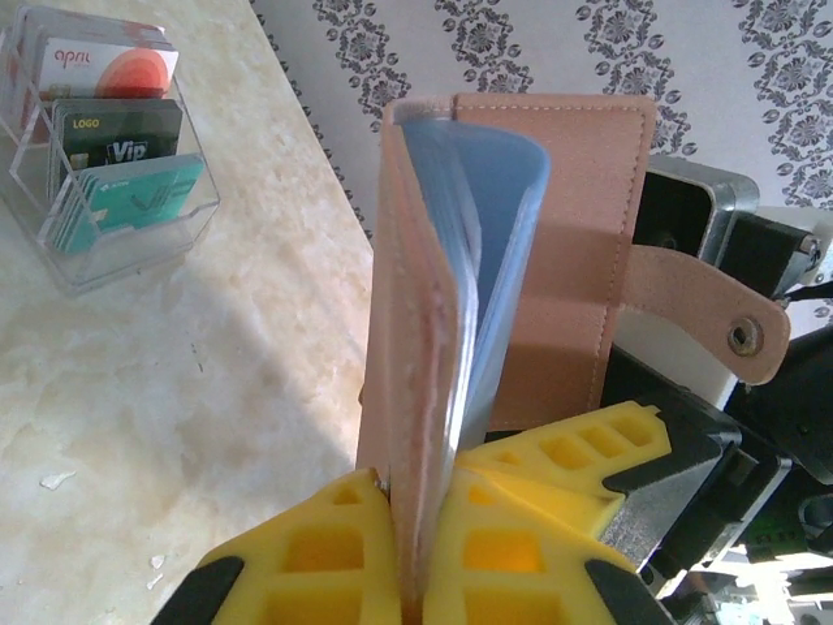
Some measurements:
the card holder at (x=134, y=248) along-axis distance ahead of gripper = 24.2 cm
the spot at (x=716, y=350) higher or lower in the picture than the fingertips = Higher
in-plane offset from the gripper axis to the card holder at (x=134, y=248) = Left by 17.8 cm, down by 3.2 cm
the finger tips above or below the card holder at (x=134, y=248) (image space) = Below
